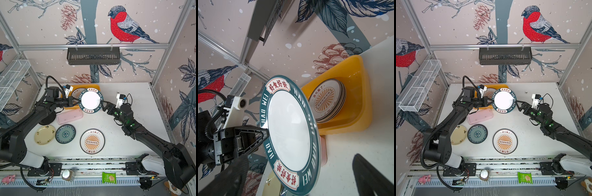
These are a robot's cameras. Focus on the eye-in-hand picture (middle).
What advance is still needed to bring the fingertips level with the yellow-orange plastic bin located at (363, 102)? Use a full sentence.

Counting only the direction the gripper points, the yellow-orange plastic bin located at (363, 102) is ahead of the jaw tips by 16.3cm.

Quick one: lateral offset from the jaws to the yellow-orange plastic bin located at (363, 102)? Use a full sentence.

The lateral offset of the yellow-orange plastic bin located at (363, 102) from the gripper fingertips is 15.1cm to the right.

